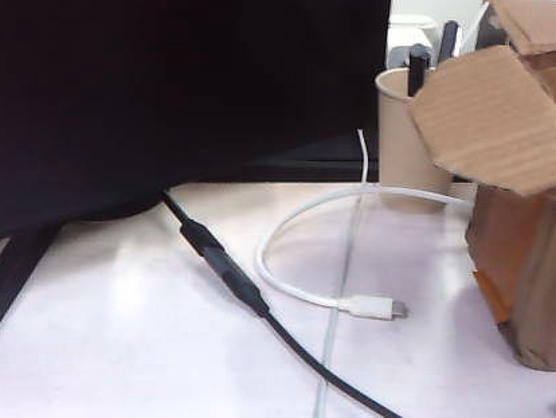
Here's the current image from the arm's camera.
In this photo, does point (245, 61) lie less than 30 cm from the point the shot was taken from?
No.
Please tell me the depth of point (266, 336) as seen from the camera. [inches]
13.4 in.
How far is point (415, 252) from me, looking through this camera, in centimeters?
41.7 cm.
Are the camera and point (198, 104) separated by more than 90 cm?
No.
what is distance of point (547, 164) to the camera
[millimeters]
237 mm.
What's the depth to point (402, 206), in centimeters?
46.6 cm.
